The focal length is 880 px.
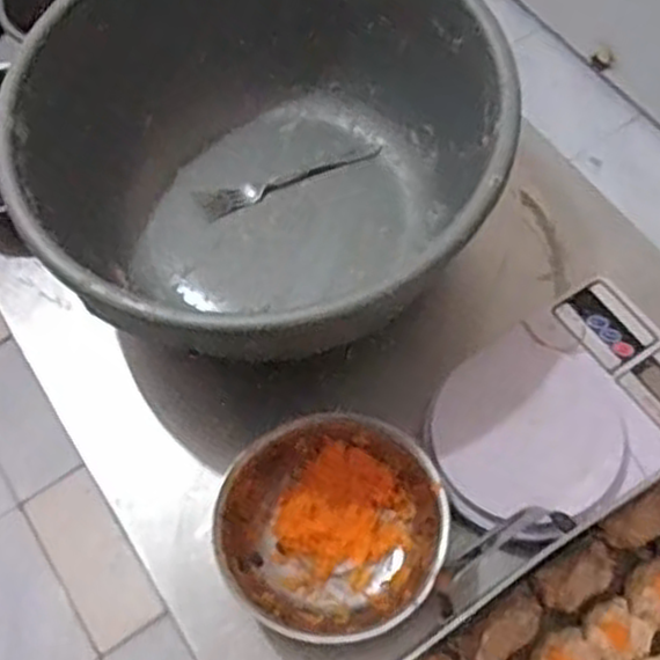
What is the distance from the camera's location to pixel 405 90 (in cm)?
77.9

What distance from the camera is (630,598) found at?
1.984ft

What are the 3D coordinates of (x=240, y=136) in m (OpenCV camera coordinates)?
(-0.084, -0.181, 0.820)

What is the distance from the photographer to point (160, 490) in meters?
0.683

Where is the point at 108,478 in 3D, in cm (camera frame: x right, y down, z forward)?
(-17.7, 11.9, 70.1)

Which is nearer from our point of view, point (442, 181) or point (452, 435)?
point (452, 435)

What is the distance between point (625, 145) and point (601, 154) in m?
0.053

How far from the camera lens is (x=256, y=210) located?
78.9 cm

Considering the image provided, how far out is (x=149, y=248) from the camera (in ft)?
2.522

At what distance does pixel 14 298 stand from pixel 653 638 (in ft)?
1.910

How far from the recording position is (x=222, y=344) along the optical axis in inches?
25.21

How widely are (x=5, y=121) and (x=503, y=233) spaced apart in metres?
0.410

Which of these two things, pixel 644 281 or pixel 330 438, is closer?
pixel 330 438

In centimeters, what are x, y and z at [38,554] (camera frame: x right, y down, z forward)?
(-49.2, 37.9, 147.9)

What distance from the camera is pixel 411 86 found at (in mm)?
773

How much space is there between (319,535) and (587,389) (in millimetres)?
230

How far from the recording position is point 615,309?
707 millimetres

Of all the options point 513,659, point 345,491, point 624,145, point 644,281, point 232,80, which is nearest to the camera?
point 513,659

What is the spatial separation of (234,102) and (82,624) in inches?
37.52

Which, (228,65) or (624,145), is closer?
(228,65)

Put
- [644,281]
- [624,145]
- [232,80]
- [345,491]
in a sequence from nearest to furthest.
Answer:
[345,491] → [644,281] → [232,80] → [624,145]

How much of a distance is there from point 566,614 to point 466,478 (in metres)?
0.113

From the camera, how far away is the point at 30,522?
1509 mm
